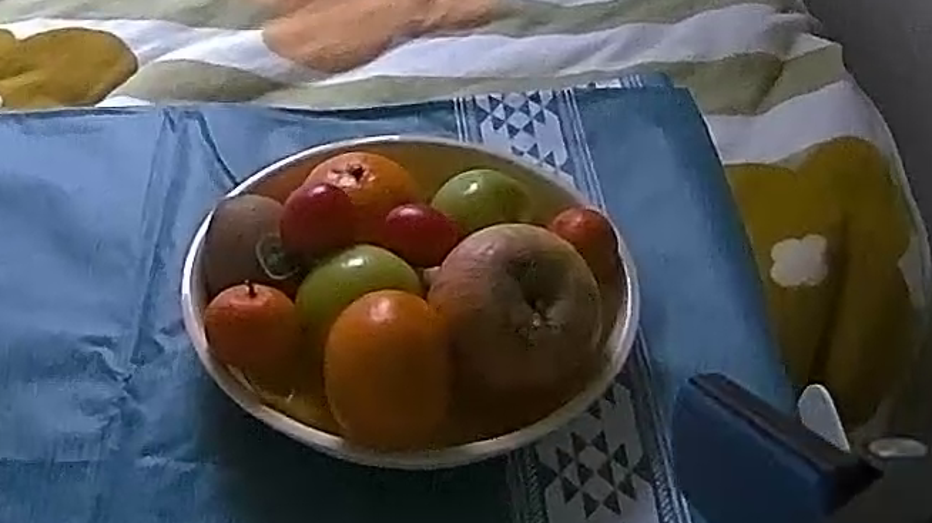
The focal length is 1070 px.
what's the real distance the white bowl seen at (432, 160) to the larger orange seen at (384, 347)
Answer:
~16.6 centimetres
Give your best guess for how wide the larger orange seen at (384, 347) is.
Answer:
~4.7 centimetres
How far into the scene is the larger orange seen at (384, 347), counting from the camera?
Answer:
~38.5 centimetres
